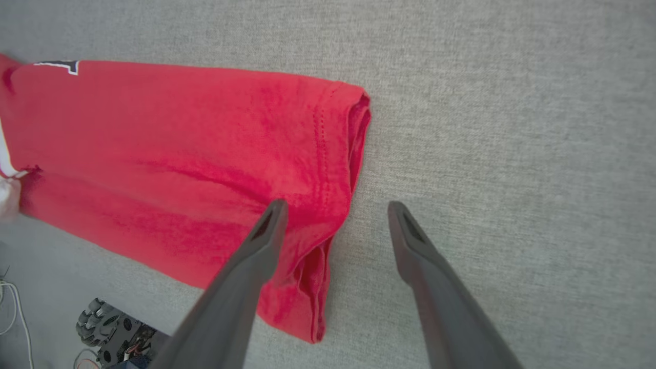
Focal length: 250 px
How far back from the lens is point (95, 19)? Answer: Approx. 19.9 cm
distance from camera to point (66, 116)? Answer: Approx. 19.8 cm
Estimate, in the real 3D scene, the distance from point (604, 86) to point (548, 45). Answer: Approx. 2.9 cm
